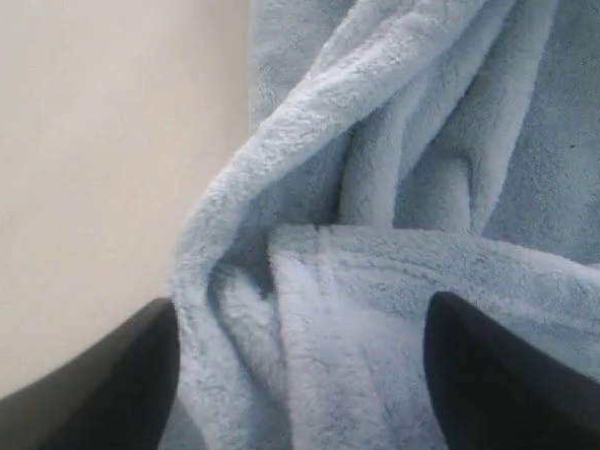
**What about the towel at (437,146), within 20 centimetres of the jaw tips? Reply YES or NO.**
YES

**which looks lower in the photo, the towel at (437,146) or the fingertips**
the fingertips

